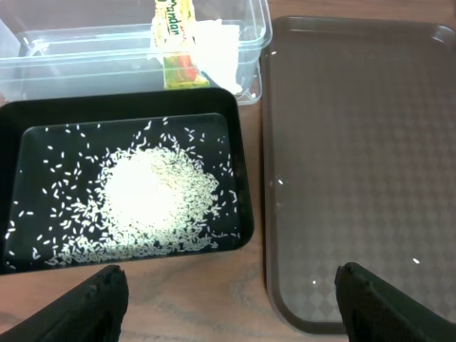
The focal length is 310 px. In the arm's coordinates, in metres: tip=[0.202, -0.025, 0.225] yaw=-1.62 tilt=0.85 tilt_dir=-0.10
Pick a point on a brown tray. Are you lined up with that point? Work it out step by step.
Brown tray: pixel (394, 196)
Spot straight below the gripper: (214, 294)
Error right in the image ≈ 0.203 m
Error up in the image ≈ 0.106 m
Image right, in the arm's axes = (cos(yaw), sin(yaw)) = (cos(-1.62), sin(-1.62)) = (-0.049, -0.999)
Image up, in the arm's axes = (-sin(yaw), cos(yaw)) = (0.999, -0.049)
Move = error right × image right + error up × image up = 0.203 × (-0.049, -0.999) + 0.106 × (0.999, -0.049) = (0.096, -0.208) m
New position = tip + move = (0.202, -0.025) + (0.096, -0.208) = (0.298, -0.233) m
Length of the move = √(0.096² + (-0.208)²) = 0.229 m
Lined up (within 0.02 m)? 0.229 ≥ 0.02, so no
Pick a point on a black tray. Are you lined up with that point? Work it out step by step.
Black tray: pixel (29, 123)
Spot straight below the gripper: (214, 294)
Error right in the image ≈ -0.222 m
Error up in the image ≈ 0.185 m
Image right, in the arm's axes = (cos(yaw), sin(yaw)) = (cos(-1.62), sin(-1.62)) = (-0.049, -0.999)
Image up, in the arm's axes = (-sin(yaw), cos(yaw)) = (0.999, -0.049)
Move = error right × image right + error up × image up = -0.222 × (-0.049, -0.999) + 0.185 × (0.999, -0.049) = (0.196, 0.213) m
New position = tip + move = (0.202, -0.025) + (0.196, 0.213) = (0.398, 0.188) m
Length of the move = √(0.196² + 0.213²) = 0.289 m
Lined up (within 0.02 m)? 0.289 ≥ 0.02, so no
